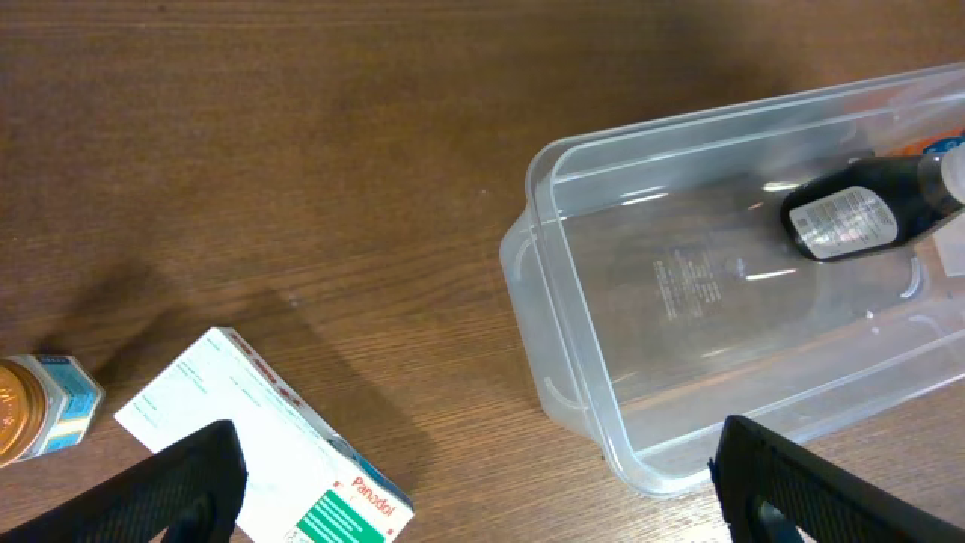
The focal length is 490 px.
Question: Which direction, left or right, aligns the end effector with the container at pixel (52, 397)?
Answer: left

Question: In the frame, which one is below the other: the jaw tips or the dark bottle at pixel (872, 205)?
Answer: the jaw tips

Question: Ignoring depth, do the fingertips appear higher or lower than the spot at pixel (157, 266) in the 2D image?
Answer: lower

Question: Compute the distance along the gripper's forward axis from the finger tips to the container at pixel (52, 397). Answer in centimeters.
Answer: 7.2 centimeters

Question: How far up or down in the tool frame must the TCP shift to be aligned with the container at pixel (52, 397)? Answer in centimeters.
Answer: down by 5.1 centimeters

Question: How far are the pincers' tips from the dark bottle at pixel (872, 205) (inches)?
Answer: 10.3 inches

